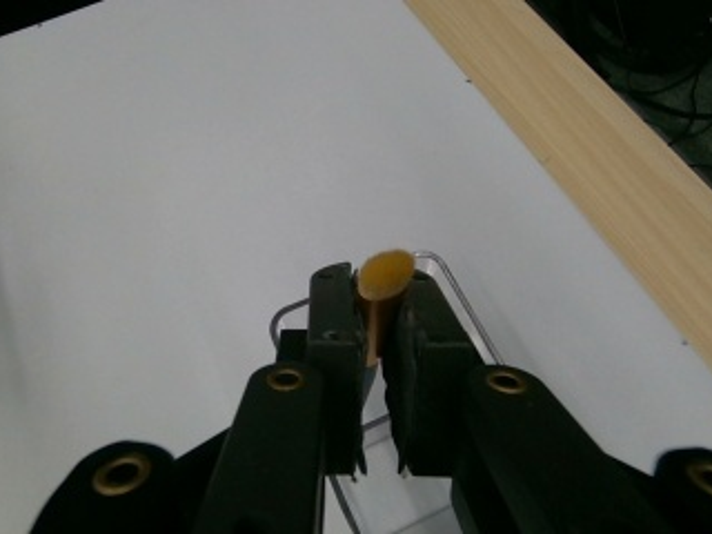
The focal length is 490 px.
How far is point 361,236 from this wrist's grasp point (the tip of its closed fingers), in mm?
170

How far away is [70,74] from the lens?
327mm

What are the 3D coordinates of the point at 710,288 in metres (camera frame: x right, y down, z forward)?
(0.208, 0.012, 0.298)

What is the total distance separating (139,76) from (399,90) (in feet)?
0.596

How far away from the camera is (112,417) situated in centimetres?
23.7

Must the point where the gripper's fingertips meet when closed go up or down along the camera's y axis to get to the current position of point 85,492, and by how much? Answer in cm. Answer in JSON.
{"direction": "down", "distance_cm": 1.9}

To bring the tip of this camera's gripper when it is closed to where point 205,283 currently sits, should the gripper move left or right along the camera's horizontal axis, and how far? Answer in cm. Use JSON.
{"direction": "left", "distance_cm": 8.5}

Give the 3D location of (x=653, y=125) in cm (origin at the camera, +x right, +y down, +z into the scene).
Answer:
(73.5, -35.2, 125.3)

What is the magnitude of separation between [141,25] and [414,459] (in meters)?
0.381

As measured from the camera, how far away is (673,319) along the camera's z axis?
0.951 ft

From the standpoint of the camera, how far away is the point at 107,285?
0.872ft

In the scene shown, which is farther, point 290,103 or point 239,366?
point 290,103

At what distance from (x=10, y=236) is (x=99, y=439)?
0.139m

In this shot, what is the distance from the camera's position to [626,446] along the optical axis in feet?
0.782

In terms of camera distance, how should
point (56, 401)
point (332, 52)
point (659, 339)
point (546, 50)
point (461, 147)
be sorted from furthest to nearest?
point (546, 50) > point (332, 52) > point (461, 147) > point (659, 339) > point (56, 401)

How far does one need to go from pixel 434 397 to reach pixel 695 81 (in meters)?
1.589

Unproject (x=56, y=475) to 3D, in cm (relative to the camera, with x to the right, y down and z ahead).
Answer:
(-14.7, 10.2, 22.5)

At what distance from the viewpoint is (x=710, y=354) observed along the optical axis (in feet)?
0.927

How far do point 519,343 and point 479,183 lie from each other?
3.89 inches

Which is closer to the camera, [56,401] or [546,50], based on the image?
[56,401]

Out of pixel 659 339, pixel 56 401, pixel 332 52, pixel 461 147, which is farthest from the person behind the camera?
pixel 332 52

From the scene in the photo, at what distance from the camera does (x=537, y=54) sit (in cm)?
36.9

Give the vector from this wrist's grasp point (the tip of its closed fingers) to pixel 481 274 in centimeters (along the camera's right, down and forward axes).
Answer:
(6.8, -0.2, 16.0)

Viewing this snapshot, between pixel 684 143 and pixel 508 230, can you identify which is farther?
pixel 684 143

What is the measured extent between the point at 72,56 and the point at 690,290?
17.18 inches

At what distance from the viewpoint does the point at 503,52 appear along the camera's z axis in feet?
1.211

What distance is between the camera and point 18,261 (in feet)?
0.887
